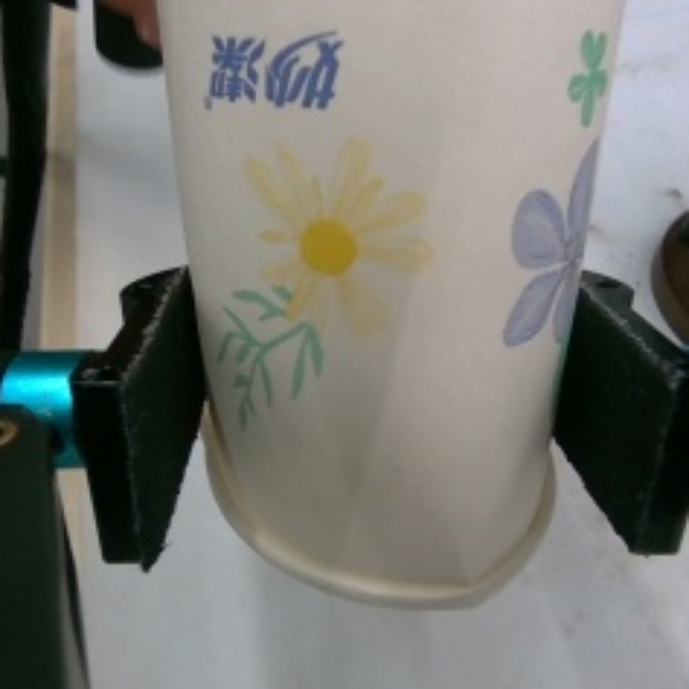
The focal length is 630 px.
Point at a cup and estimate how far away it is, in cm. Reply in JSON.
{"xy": [359, 219], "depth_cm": 7.4}
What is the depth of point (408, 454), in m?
0.09
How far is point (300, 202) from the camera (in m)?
0.07
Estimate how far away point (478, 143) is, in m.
0.07
